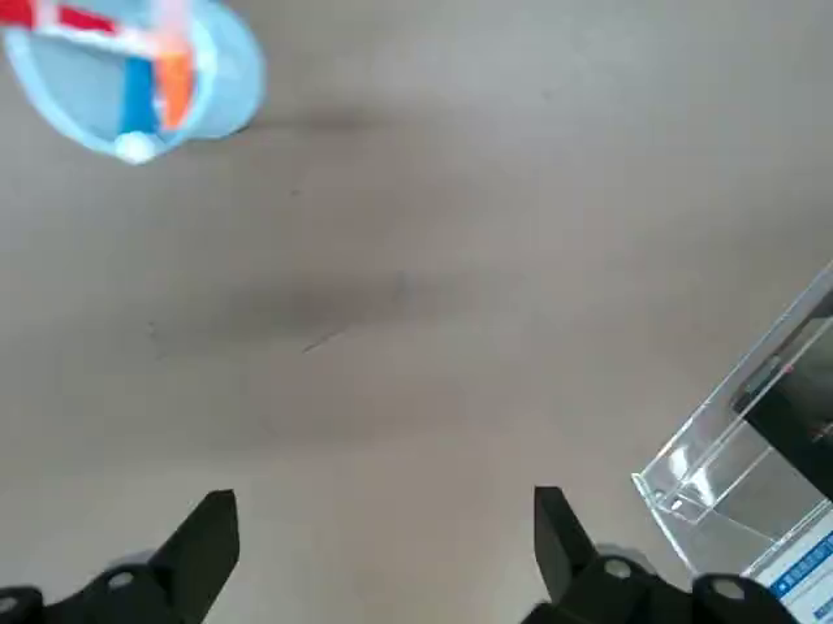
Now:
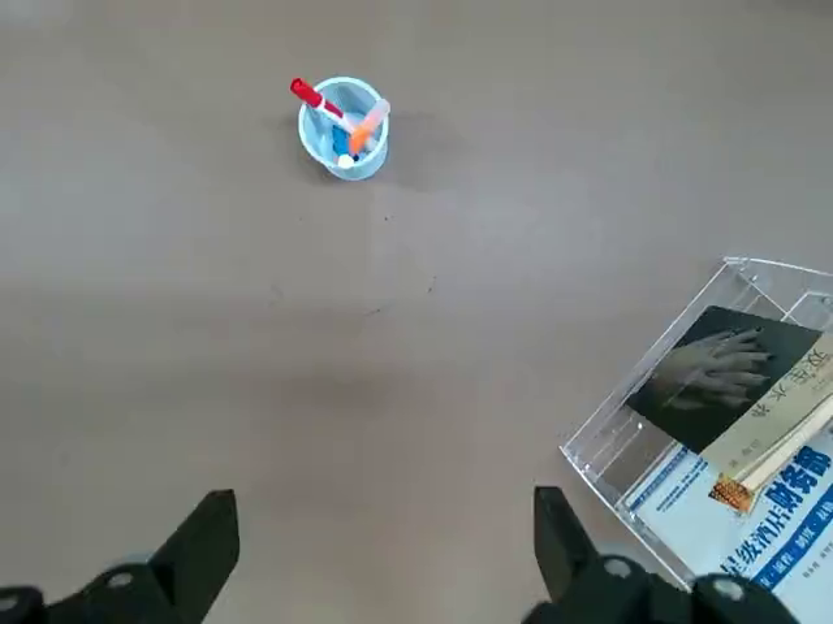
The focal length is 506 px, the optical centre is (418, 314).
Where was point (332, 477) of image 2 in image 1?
[322, 551]
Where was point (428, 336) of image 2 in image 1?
[411, 361]
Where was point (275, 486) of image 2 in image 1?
[252, 569]
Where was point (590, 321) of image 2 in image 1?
[671, 297]
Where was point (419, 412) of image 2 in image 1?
[421, 462]
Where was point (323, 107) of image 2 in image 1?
[55, 24]
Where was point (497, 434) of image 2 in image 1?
[539, 472]
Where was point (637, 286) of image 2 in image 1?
[752, 226]
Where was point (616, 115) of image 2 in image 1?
out of view
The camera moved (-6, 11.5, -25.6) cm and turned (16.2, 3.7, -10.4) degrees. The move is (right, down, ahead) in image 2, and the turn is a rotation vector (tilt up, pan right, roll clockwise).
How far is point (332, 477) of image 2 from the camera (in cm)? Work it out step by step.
Same point in image 1: (322, 551)
Lens distortion: small
Corrected for the turn = (322, 551) rotated by (-16.2, -3.7, 10.4) degrees = (199, 733)
Shift in y = 733 - 477 = 256 px
Pixels from centre = 733 - 314 = 419 px
Depth = (focal length * move down - pixels from centre * move ahead) / shift = (506 * 11.5 - 419 * (-25.6)) / 256 = (5819 - (-10726.4)) / 256 = 16545.4 / 256 = 64.6 cm
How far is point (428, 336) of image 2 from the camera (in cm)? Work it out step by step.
Same point in image 1: (411, 361)
Lens distortion: small
Corrected for the turn = (411, 361) rotated by (-16.2, -3.7, 10.4) degrees = (354, 508)
Shift in y = 508 - 336 = 172 px
Pixels from centre = 508 - 314 = 194 px
Depth = (focal length * move down - pixels from centre * move ahead) / shift = (506 * 11.5 - 194 * (-25.6)) / 172 = (5819 - (-4966.4)) / 172 = 10785.4 / 172 = 62.7 cm
